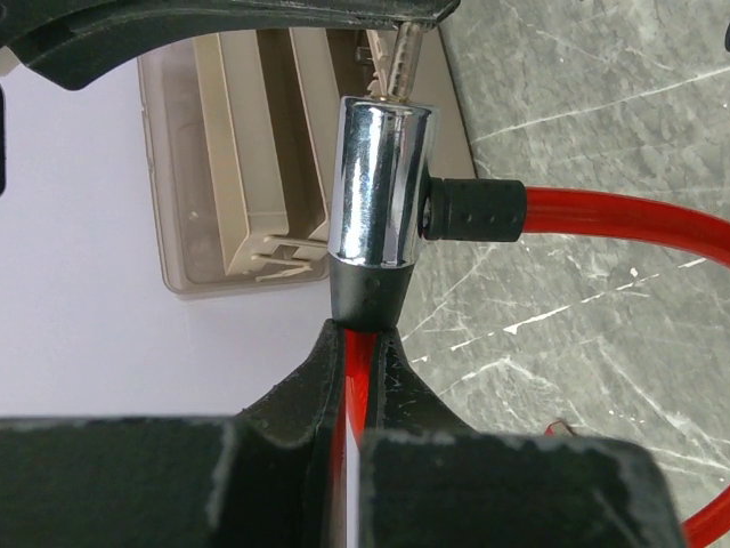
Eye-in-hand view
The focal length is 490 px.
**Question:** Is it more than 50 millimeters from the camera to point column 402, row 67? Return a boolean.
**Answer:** true

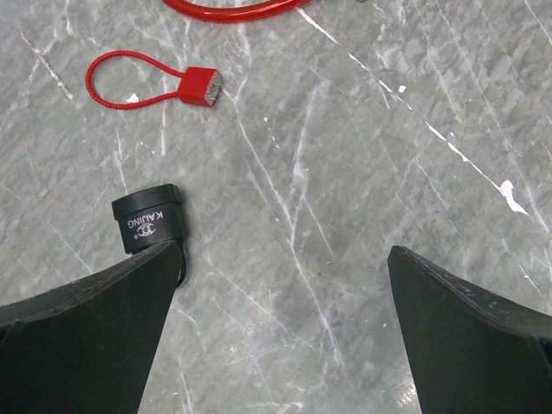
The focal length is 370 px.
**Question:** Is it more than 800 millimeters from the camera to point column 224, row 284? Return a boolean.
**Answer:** false

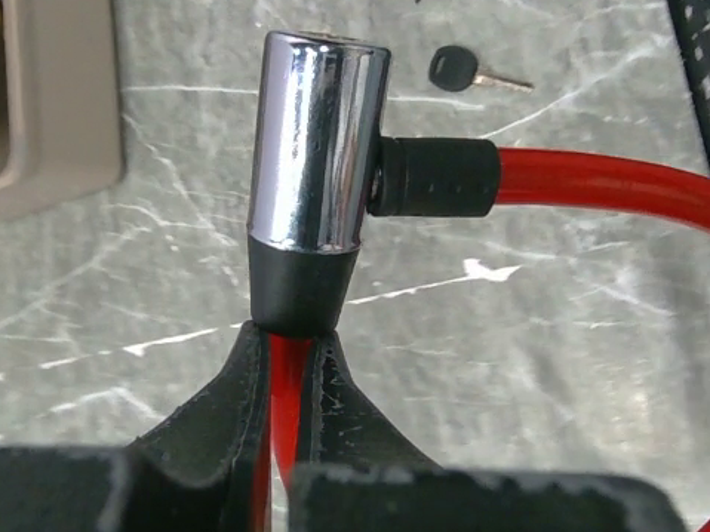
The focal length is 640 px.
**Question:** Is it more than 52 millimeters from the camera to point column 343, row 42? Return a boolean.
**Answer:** true

